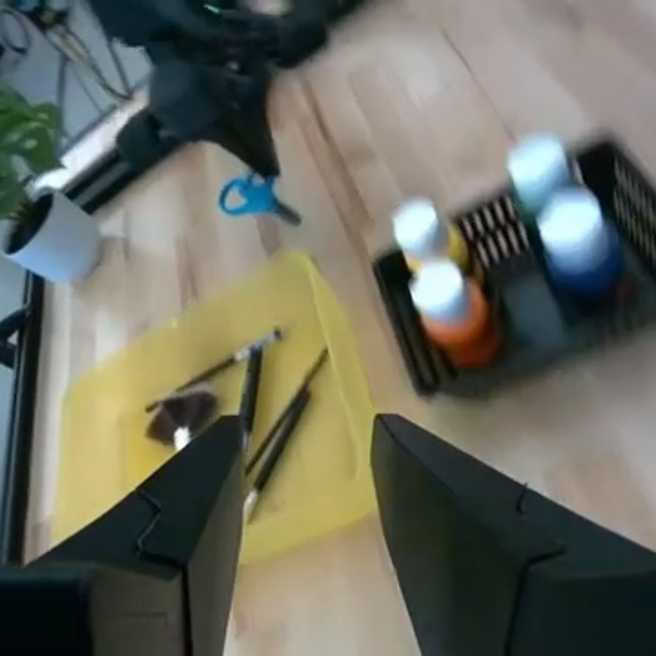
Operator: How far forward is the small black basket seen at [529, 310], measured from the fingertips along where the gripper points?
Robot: 0.255 m
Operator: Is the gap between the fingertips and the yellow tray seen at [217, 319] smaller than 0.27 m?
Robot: nope
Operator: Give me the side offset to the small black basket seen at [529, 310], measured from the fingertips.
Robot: 0.160 m to the right
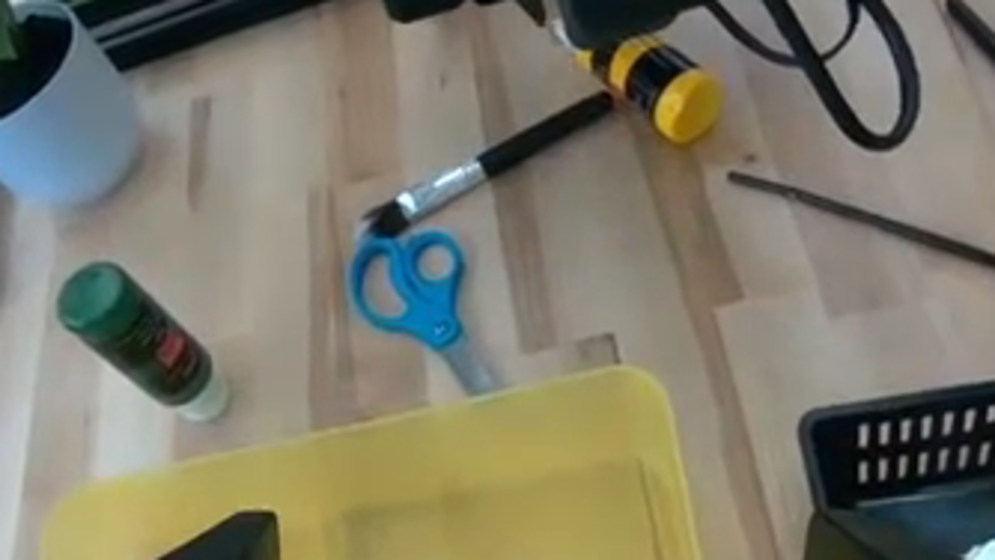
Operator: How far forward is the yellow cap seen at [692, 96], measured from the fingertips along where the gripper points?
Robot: 0.359 m
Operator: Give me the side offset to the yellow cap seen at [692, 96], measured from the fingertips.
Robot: 0.095 m to the right
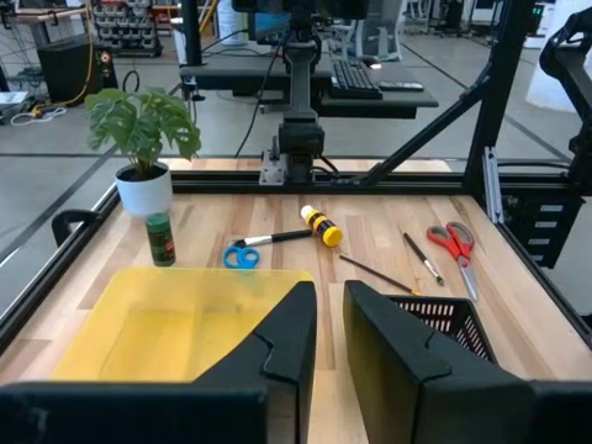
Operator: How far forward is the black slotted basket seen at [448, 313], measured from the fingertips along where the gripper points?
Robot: 0.333 m
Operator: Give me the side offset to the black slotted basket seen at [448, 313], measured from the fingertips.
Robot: 0.180 m to the right
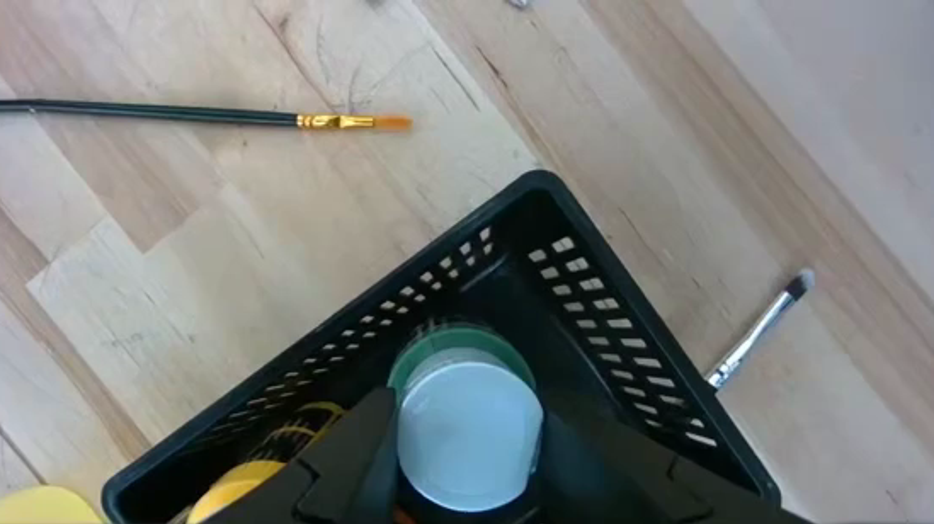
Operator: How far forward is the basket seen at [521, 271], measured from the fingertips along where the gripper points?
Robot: 0.090 m
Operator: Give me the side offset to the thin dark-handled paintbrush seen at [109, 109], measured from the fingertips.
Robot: 0.122 m to the left
